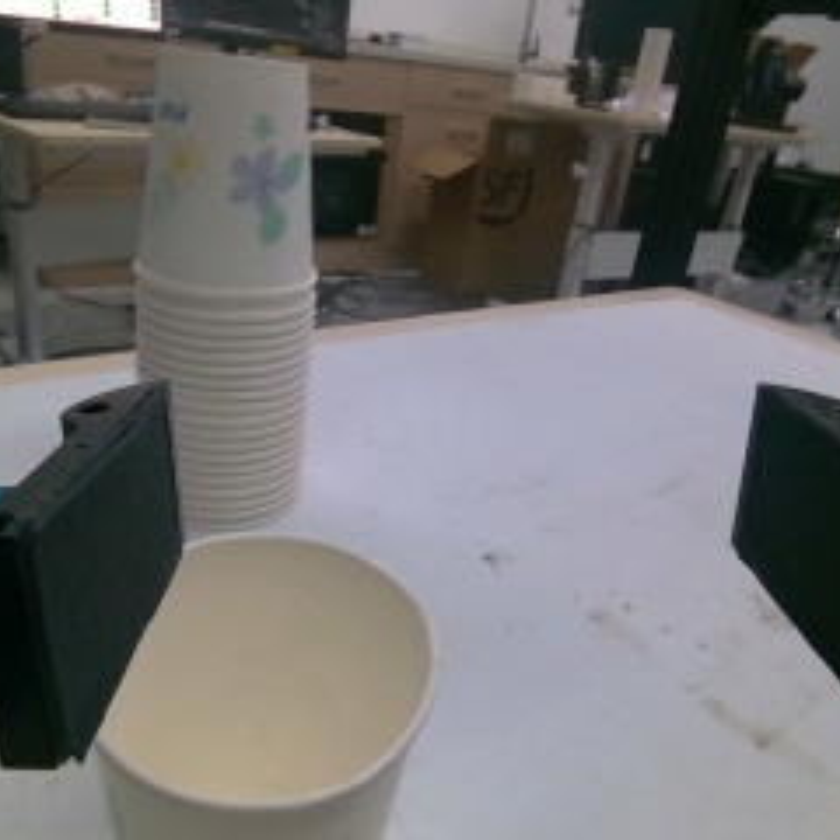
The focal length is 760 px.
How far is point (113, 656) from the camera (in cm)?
8.3
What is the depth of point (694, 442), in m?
0.45
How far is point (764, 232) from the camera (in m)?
3.99
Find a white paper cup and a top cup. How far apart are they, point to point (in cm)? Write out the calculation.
White paper cup: at (274, 691), depth ≈ 18.8 cm
Top cup: at (225, 229), depth ≈ 26.8 cm
Difference across the image ≈ 13.8 cm
Depth difference = 26.8 − 18.8 = 8.0 cm
Total distance = √(difference across the image² + depth difference²) = √(13.8² + 8.0²) = 16.0 cm
